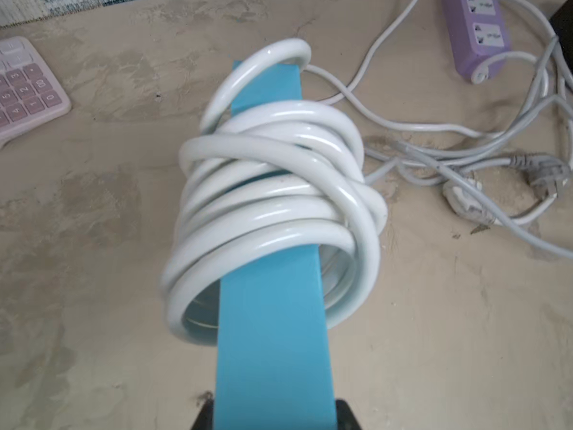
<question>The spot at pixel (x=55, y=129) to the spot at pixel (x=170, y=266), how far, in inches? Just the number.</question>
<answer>12.8</answer>
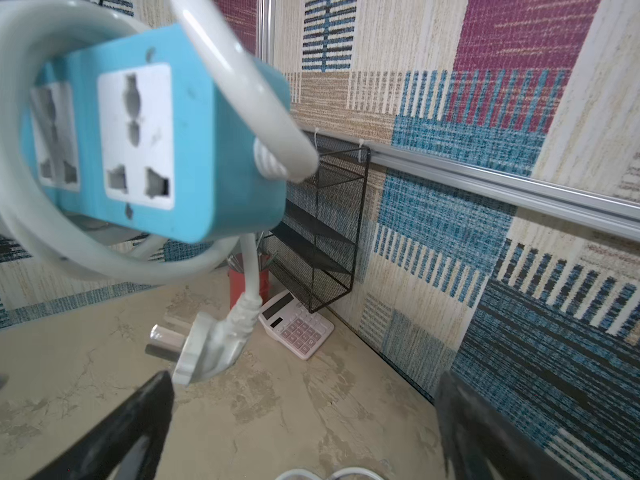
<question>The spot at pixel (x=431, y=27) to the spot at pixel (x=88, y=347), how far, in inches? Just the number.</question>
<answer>31.0</answer>
